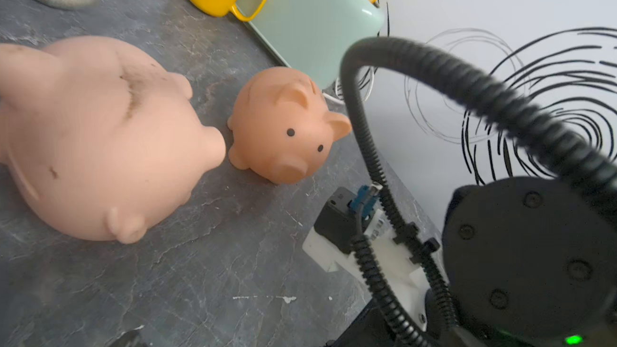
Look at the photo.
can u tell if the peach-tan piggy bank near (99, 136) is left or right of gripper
left
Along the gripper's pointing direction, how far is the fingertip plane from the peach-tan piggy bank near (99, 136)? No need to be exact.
8 centimetres
